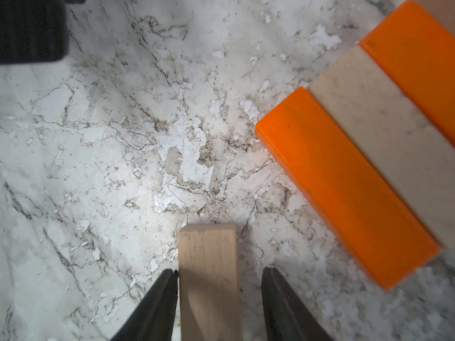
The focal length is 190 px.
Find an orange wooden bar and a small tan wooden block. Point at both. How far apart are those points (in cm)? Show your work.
Orange wooden bar: at (386, 240), depth ≈ 8.1 cm
Small tan wooden block: at (208, 246), depth ≈ 8.7 cm
Offset in the image plane ≈ 7.5 cm
Depth offset = 8.7 − 8.1 = 0.6 cm
Straight-line distance = √(offset in the image plane² + depth offset²) = √(7.5² + 0.6²) = 7.5 cm
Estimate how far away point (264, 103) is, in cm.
10.5
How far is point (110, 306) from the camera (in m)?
0.109
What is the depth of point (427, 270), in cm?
9.1
